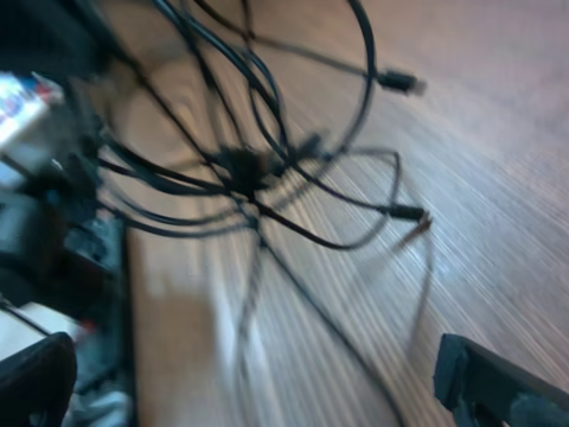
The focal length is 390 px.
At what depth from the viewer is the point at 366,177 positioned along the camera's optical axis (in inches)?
13.83

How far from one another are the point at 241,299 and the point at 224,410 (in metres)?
0.091

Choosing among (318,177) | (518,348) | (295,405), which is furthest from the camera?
(318,177)

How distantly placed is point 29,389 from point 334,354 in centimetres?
22.9

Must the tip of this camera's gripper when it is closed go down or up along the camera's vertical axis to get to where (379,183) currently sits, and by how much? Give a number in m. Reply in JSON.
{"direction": "up", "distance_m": 0.061}

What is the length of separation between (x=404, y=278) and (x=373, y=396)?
0.083 meters

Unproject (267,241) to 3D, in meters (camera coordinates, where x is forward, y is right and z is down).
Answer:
(0.368, -0.017, 0.027)

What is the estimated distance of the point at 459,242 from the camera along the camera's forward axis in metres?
0.277

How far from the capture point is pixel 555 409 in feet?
0.208

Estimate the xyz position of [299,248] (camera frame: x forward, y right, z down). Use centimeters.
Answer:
(34.5, 1.3, 3.1)

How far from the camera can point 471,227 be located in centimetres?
27.9

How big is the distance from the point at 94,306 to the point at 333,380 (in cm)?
25.4

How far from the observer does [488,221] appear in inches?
10.81

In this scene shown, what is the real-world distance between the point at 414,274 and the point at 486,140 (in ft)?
0.413

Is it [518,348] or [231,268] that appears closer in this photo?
[518,348]

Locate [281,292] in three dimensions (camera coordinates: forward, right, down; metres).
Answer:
(0.328, -0.003, 0.067)

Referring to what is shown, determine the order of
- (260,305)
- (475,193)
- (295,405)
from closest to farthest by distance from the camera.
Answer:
1. (295,405)
2. (475,193)
3. (260,305)

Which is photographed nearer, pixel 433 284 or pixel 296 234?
pixel 433 284

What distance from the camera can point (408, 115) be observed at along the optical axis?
368mm

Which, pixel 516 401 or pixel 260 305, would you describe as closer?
pixel 516 401

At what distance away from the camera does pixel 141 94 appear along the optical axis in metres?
0.777

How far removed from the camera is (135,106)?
0.753 m

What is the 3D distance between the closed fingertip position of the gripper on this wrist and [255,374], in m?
0.222

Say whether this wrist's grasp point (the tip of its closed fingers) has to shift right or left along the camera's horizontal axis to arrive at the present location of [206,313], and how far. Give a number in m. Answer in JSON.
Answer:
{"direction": "left", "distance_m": 0.067}

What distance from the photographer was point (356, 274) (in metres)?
0.303

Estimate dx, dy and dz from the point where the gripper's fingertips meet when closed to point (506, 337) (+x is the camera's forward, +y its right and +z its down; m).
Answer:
(0.136, 0.136, 0.038)

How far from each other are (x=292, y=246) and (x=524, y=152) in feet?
0.636
